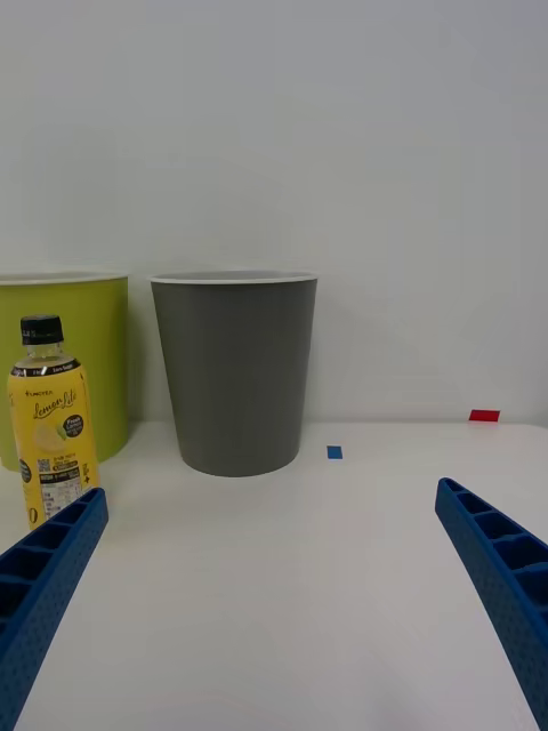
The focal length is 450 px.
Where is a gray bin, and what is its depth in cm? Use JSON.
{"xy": [235, 378], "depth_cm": 48.9}
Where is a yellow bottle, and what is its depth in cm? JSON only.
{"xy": [50, 440], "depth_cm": 36.9}
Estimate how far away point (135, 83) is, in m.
0.564
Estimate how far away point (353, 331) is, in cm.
66.0
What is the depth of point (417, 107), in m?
0.565
